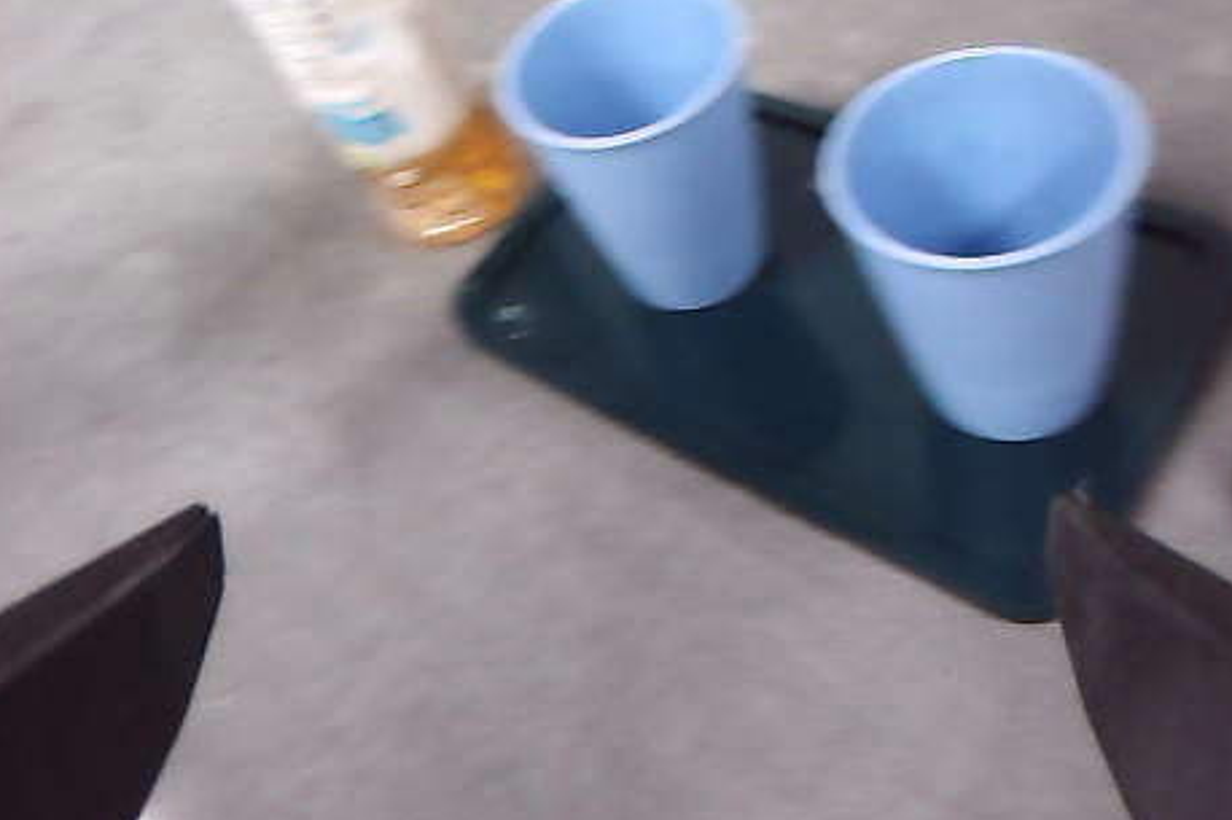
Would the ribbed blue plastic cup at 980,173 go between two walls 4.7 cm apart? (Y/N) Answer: N
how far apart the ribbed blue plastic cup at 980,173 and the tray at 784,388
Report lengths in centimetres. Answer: 10.3 cm
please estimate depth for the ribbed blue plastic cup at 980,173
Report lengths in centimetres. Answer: 38.0 cm
